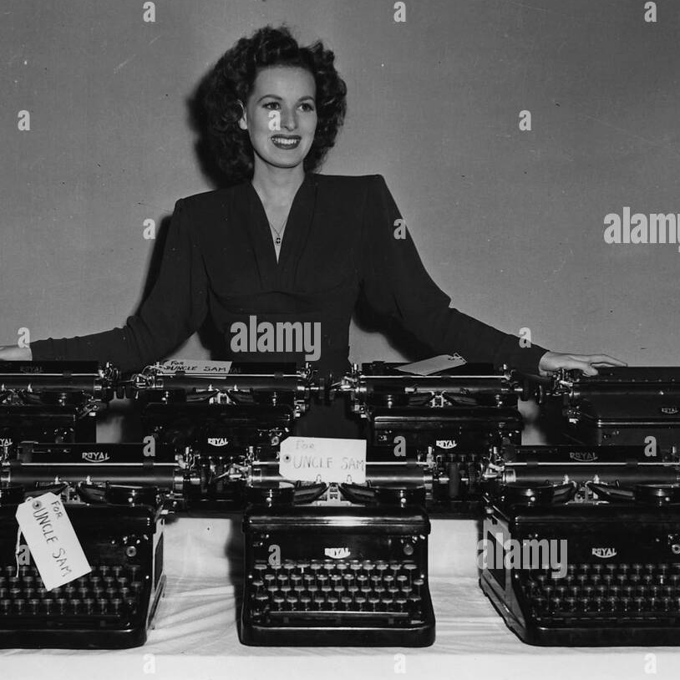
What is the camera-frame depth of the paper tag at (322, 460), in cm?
189.3
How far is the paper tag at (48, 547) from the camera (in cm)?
185.1
